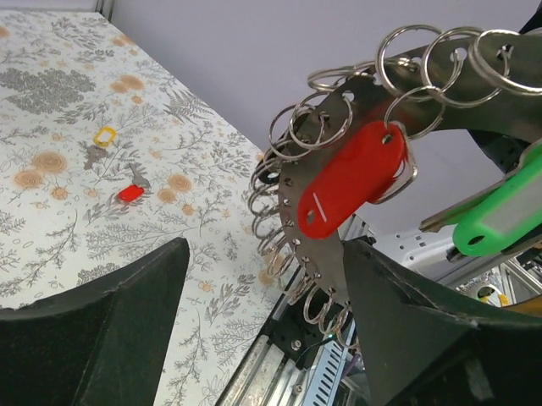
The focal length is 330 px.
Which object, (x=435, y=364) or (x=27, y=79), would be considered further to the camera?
(x=27, y=79)

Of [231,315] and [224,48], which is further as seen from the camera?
[224,48]

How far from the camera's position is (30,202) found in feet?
1.298

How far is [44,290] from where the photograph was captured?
346 mm

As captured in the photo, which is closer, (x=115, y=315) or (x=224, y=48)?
(x=115, y=315)

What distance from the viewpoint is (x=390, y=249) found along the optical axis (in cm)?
43.5

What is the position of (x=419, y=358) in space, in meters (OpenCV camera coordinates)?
(0.035, 0.036, 0.077)

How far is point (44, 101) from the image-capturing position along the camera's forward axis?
50.4 centimetres

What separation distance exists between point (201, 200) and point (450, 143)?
465 mm

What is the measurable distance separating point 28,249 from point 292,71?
1.821 feet

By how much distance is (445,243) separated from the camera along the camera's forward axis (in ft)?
1.450

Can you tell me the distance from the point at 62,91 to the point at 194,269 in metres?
0.374

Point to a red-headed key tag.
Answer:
(356, 173)

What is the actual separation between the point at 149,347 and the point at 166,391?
0.295m

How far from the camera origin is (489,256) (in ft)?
2.190

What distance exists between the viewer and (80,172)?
45.9 centimetres

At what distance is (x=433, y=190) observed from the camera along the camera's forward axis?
658 millimetres

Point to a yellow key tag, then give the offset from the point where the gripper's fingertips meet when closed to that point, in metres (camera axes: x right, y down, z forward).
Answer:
(105, 135), offset (-0.264, -0.133, 0.374)

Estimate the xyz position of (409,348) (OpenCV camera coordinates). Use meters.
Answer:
(0.035, 0.036, 0.083)

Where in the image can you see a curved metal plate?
(339, 114)
